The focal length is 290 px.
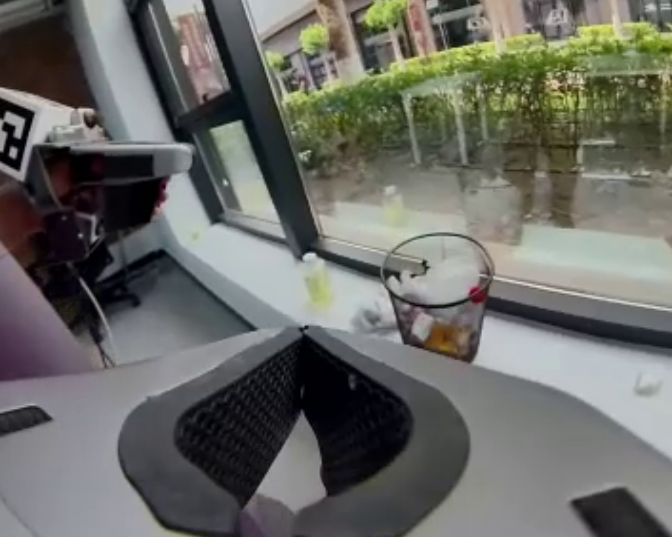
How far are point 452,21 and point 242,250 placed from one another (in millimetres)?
1183

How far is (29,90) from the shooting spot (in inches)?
42.90

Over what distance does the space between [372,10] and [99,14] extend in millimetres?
1474

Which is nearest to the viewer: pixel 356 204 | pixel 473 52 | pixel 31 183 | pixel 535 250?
pixel 31 183

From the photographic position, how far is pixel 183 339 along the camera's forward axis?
140.2cm

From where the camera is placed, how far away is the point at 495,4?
16.67 inches

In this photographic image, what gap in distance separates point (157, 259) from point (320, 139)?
6.420 feet

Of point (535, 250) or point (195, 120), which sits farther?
point (195, 120)

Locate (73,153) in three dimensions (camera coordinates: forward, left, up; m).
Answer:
(0.159, 0.208, 0.079)

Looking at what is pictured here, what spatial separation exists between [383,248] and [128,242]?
2.105 meters

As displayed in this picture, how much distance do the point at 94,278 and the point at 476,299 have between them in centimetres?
221.9

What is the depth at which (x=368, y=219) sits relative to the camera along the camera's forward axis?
1.071 metres

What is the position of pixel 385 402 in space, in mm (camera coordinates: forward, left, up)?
(81, -14, -37)

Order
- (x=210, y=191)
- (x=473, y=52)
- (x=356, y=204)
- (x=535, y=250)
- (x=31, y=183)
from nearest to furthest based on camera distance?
(x=31, y=183), (x=473, y=52), (x=535, y=250), (x=356, y=204), (x=210, y=191)

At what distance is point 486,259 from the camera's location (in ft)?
1.893

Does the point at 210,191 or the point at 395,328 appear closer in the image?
the point at 395,328

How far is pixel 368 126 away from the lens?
81.6cm

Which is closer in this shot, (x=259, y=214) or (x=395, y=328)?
(x=395, y=328)

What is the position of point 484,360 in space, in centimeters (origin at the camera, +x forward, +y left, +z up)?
(64.2, -33.1, -21.7)

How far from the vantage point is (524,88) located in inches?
20.49

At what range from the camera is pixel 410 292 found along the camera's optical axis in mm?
596

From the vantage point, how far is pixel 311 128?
93.1cm

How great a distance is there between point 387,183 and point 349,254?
27.2 centimetres
